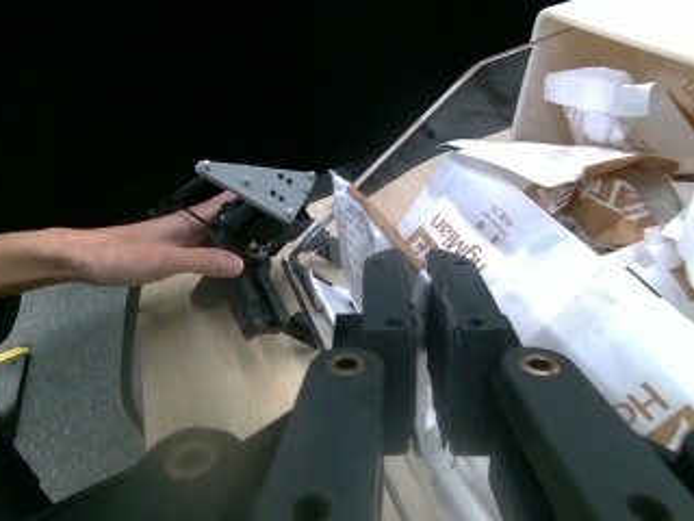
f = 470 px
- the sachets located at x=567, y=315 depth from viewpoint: 10.6 centimeters
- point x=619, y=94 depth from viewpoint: 13.2 centimeters
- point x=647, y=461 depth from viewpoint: 4.9 centimeters
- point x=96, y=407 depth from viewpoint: 129.2 centimeters
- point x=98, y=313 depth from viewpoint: 155.8 centimeters
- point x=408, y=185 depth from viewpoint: 16.5 centimeters
